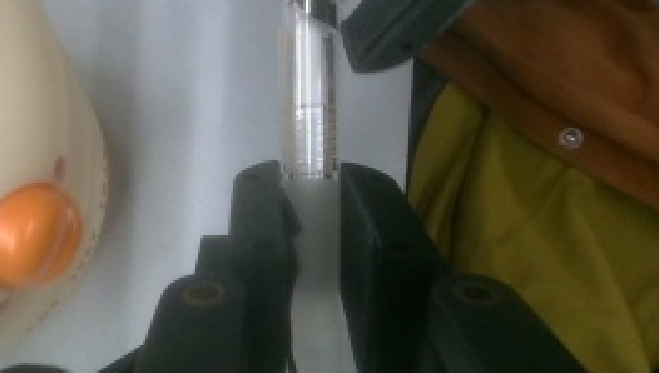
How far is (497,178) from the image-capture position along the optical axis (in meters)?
0.269

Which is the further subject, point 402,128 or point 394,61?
point 402,128

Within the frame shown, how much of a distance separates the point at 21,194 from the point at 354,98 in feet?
0.423

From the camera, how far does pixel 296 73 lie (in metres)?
0.089

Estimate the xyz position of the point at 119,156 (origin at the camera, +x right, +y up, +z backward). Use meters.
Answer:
(-0.067, 0.010, -0.167)

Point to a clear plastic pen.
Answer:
(309,63)

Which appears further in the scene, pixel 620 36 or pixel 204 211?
pixel 620 36

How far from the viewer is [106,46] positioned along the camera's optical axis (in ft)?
0.558

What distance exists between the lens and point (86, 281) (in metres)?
0.160

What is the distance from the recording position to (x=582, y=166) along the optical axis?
26.2cm

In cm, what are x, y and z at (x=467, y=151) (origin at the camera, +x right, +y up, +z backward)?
(6.8, 1.8, -28.4)

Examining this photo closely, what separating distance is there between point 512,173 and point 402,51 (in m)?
0.161

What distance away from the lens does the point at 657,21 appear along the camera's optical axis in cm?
30.6

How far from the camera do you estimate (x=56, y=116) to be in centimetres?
8.5

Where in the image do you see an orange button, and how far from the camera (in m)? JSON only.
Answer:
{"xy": [28, 236], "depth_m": 0.074}

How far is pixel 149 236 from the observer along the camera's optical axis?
0.549ft

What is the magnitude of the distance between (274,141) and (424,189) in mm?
116

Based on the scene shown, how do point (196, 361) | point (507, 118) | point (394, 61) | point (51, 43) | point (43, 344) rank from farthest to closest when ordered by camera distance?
point (507, 118), point (43, 344), point (394, 61), point (51, 43), point (196, 361)

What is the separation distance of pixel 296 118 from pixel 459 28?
23.1 cm
